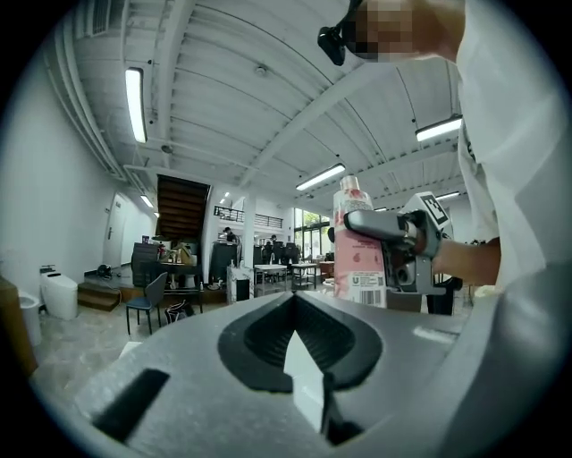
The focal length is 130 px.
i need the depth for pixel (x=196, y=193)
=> 3.249 meters.
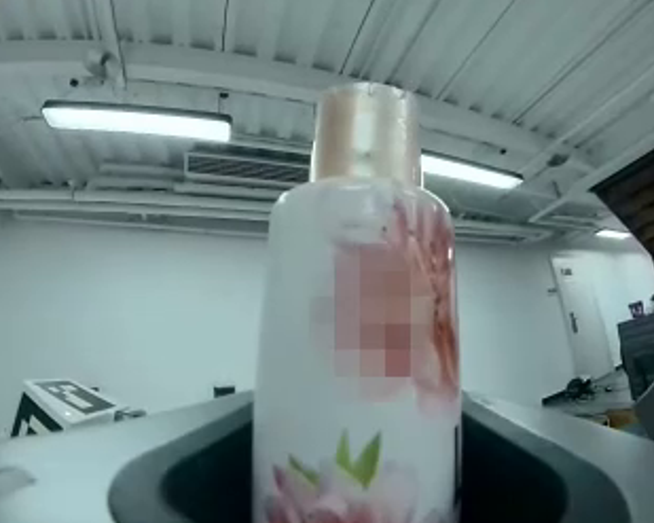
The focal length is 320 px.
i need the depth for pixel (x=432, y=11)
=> 1.395 meters.
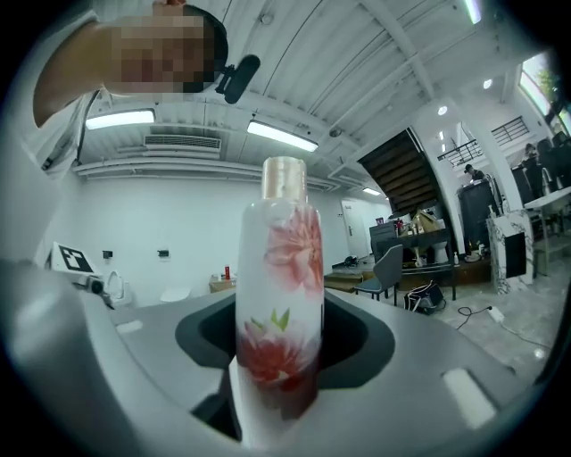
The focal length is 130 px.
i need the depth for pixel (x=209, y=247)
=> 2.217 meters.
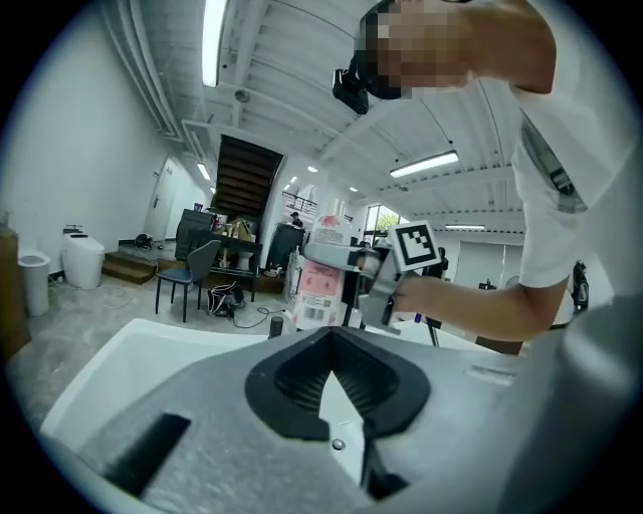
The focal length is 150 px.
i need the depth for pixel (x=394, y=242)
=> 0.183 meters.
